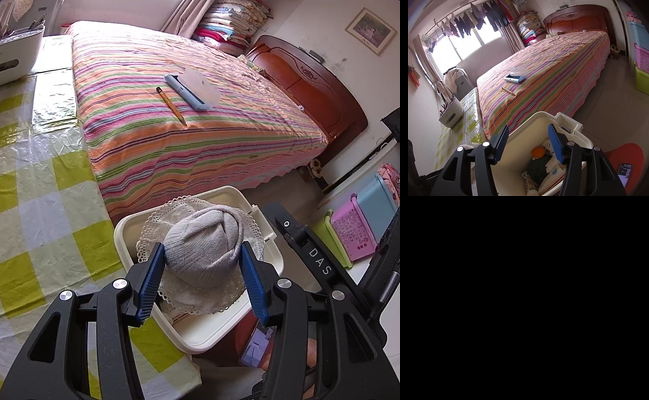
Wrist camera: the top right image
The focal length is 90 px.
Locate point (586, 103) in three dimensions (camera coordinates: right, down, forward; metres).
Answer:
(0.501, 0.005, 0.686)

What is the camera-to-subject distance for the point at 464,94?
182.7cm

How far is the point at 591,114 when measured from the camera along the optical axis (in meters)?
0.601

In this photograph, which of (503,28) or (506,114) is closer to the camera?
(506,114)

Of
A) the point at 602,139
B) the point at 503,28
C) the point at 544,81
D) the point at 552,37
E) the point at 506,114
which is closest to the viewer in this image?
the point at 506,114

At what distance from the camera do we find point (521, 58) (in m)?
0.882

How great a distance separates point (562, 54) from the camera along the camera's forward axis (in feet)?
1.641

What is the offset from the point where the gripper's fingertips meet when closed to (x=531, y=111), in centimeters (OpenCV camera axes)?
(1.2, 0.1, 25.4)

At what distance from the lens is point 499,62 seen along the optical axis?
101.00 inches

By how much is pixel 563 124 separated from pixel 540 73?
0.282m

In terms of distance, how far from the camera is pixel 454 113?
449mm

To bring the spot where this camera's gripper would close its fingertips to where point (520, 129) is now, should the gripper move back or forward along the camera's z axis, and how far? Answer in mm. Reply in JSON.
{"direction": "forward", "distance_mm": 99}

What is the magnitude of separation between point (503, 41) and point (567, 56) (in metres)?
2.698

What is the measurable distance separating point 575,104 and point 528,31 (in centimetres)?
239.5

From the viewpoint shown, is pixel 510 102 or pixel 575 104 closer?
pixel 510 102

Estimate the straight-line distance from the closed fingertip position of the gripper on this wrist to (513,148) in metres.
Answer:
0.139

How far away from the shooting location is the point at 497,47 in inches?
92.56

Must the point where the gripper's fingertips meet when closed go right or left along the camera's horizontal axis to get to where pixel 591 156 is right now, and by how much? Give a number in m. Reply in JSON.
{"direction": "right", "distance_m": 0.055}

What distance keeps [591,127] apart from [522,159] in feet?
1.796

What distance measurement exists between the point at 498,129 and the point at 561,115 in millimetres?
235

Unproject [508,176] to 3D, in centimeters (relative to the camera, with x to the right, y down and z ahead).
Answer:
(-6.0, 21.9, 20.4)

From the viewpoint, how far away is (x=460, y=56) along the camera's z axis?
185.0 centimetres

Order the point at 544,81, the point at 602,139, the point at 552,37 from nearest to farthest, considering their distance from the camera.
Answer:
the point at 544,81, the point at 602,139, the point at 552,37

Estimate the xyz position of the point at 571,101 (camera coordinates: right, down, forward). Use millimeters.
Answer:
(265, -10, 525)

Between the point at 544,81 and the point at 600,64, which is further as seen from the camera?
the point at 600,64

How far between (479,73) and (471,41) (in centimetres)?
107.2

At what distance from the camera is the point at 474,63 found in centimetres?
217.2
